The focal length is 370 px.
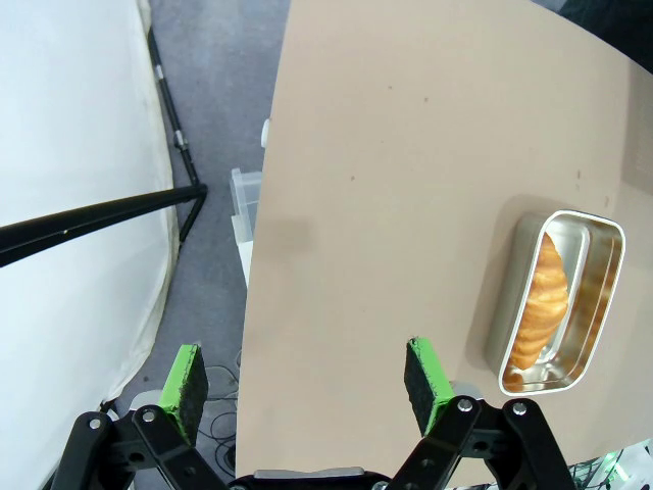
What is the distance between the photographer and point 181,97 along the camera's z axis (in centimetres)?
108.8

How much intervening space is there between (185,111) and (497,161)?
1.072m

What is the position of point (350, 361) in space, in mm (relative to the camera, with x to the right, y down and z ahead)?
(23, 108, 348)

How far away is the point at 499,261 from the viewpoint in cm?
33.6

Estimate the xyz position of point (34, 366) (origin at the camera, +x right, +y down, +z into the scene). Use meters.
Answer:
(-0.635, 0.253, 0.594)

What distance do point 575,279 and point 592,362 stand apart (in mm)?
146

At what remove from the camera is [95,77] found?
2.403ft

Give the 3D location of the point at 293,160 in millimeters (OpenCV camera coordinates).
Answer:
(-28, -74, 298)

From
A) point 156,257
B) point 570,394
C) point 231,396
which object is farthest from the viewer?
point 231,396

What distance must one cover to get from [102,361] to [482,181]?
113.1 cm

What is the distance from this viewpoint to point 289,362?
342mm

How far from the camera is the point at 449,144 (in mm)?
305

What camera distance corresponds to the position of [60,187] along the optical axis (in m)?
0.610

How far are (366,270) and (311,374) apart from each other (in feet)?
0.383

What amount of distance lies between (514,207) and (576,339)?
173 millimetres

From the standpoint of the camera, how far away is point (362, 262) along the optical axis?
0.324 meters

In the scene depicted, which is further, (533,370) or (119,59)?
(119,59)

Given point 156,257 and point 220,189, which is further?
point 220,189

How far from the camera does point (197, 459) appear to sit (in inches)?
3.09

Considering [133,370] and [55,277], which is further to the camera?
[133,370]

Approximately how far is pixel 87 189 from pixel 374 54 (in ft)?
2.368

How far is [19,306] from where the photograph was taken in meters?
0.520

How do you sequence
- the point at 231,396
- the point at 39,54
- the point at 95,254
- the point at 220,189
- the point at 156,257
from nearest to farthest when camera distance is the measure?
the point at 39,54, the point at 95,254, the point at 156,257, the point at 220,189, the point at 231,396
